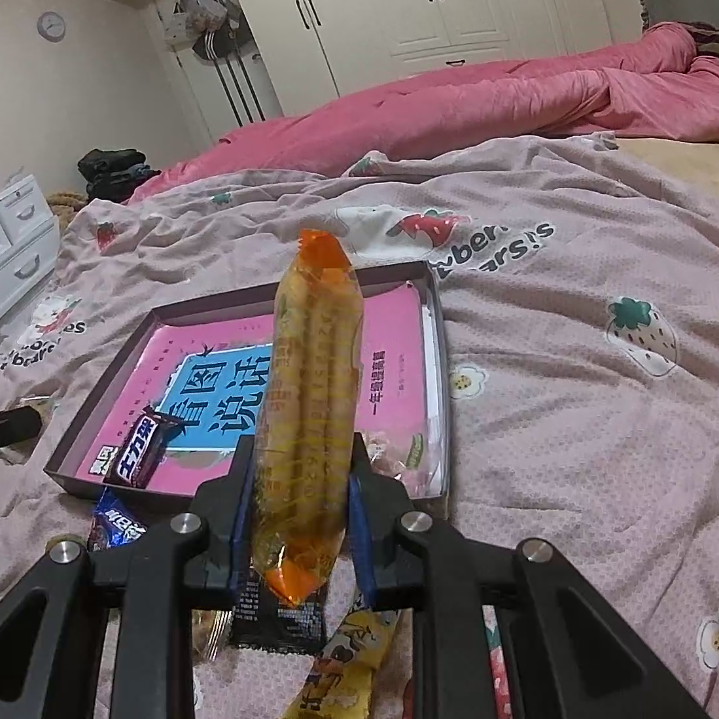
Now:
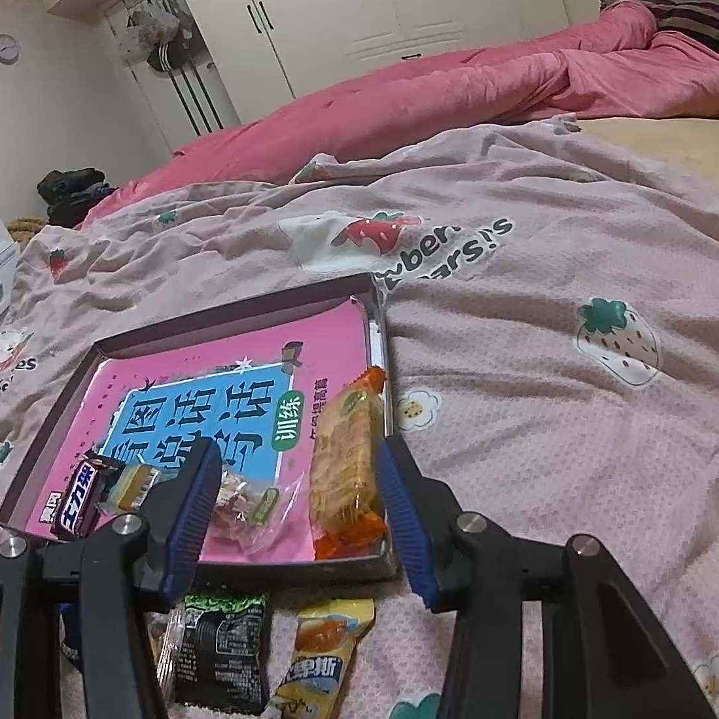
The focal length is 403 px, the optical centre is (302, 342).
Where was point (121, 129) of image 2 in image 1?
[163, 113]
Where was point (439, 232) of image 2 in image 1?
[489, 230]
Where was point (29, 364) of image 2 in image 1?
[78, 328]
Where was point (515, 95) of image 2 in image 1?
[558, 109]
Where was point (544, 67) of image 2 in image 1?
[587, 84]
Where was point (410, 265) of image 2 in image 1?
[460, 258]
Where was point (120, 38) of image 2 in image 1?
[167, 24]
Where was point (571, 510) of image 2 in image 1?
[601, 469]
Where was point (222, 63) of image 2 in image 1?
[267, 55]
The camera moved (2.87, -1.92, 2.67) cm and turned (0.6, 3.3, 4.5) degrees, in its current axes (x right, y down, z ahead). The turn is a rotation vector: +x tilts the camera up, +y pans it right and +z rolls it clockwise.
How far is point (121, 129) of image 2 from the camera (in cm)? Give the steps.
Match in image 1: (163, 113)
Lens distortion: too large to triangulate
Depth ≈ 266.6 cm
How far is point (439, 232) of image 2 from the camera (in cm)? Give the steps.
Match in image 1: (489, 230)
Lens distortion: too large to triangulate
Depth ≈ 31.9 cm
